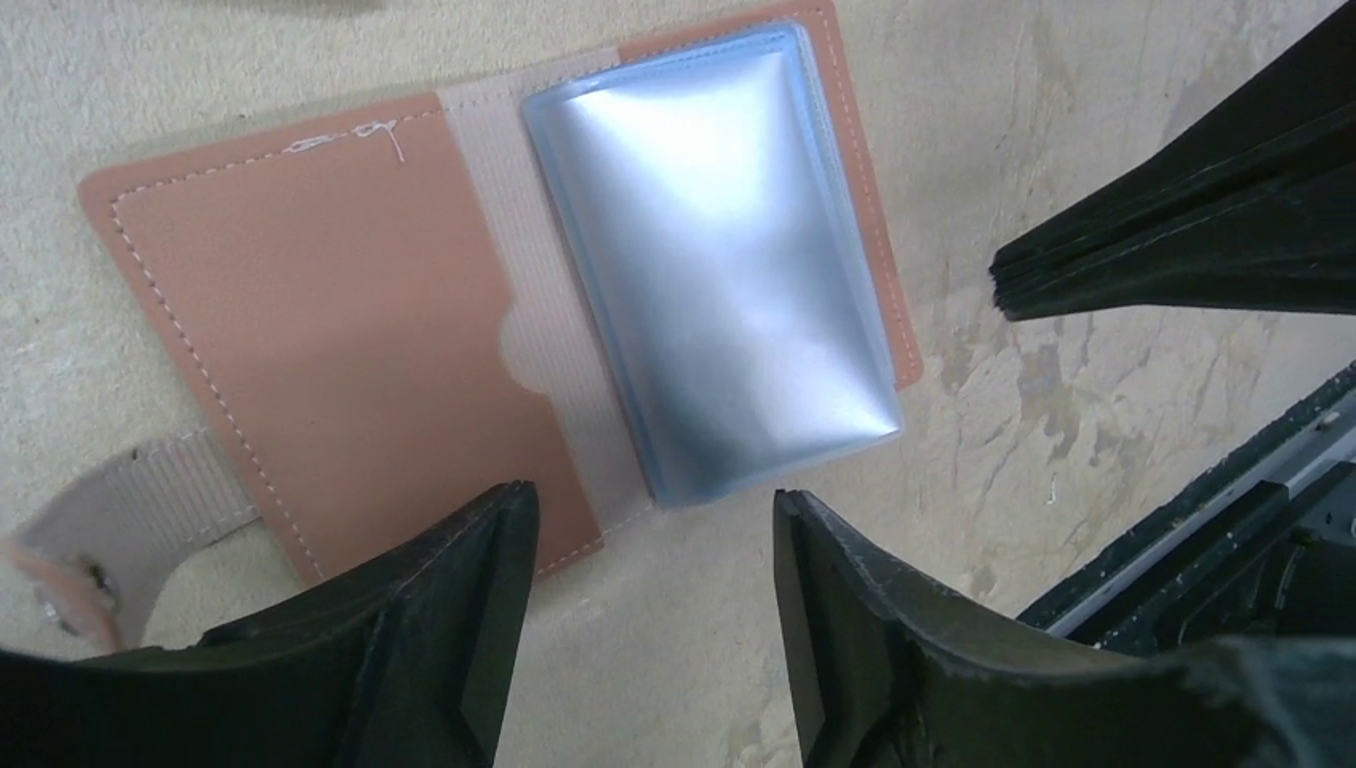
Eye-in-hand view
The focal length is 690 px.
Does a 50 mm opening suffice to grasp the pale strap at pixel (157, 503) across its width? yes
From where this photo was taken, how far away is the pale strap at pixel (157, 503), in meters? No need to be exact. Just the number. 0.12
